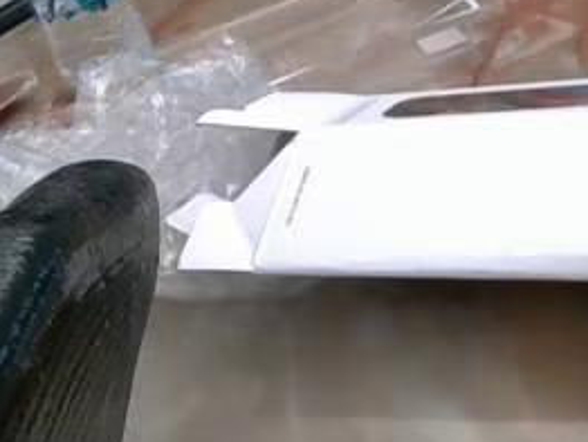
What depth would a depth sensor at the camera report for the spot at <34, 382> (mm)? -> 65 mm.
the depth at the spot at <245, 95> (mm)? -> 325 mm.
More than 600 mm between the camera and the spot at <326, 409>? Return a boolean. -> False
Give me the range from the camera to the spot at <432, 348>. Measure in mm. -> 252 mm.
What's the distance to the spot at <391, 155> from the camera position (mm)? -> 267 mm.
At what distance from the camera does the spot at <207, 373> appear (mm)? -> 274 mm.
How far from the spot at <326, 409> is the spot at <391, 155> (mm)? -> 76 mm.
